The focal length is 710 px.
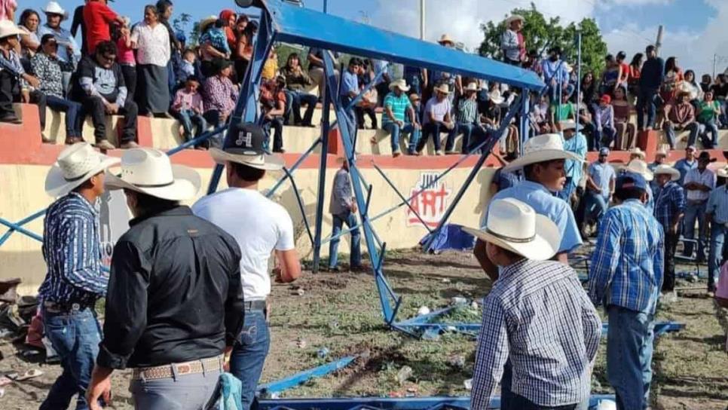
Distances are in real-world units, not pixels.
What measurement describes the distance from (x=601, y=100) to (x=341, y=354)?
13.5 metres

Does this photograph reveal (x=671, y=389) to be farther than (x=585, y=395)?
Yes

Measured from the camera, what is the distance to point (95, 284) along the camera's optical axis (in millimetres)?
3529

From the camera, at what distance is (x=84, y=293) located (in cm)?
363

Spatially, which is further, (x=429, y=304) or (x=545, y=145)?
(x=429, y=304)

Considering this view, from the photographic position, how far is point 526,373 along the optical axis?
9.69 ft

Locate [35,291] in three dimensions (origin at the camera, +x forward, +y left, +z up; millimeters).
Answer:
(8328, 3859, -1012)

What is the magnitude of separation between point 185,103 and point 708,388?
7.88 meters

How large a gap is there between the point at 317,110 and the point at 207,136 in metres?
9.26

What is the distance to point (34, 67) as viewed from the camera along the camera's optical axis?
8.90 m

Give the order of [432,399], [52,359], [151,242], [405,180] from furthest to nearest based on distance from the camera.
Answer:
1. [405,180]
2. [52,359]
3. [432,399]
4. [151,242]

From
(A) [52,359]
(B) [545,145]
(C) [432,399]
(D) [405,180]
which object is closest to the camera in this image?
(B) [545,145]

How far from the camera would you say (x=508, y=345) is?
9.48 feet

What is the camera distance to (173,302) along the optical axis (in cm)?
275

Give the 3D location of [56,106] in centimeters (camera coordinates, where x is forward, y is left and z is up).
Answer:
(898, 390, 124)

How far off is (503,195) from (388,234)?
970 cm

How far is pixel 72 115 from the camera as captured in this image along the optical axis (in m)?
8.91

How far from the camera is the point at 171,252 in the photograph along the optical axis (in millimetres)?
2721

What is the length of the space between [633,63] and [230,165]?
61.3ft

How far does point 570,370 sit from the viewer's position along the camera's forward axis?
2.97 metres

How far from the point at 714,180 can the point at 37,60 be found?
10.4m

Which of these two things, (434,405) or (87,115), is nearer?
(434,405)

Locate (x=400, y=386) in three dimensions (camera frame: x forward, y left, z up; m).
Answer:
(5.93, -0.31, -1.51)
